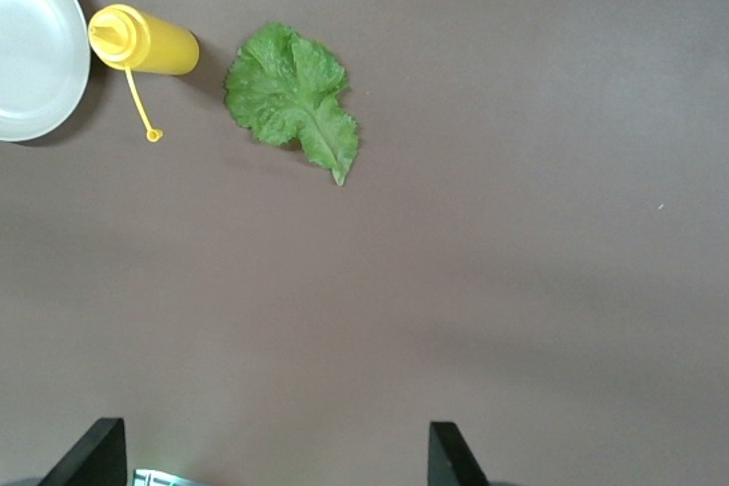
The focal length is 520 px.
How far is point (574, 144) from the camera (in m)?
0.524
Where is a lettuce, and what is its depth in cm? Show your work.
Location: (290, 95)
Opposite edges: (234, 61), (357, 129)
Size in the image = sqrt((357 - 234)^2 + (129 - 61)^2) = 141 px
Real size ≈ 14.3 cm
Depth = focal length * real size / size in the image = 520 * 14.3 / 141 = 52.7 cm
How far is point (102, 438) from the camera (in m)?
0.134
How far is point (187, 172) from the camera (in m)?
0.568
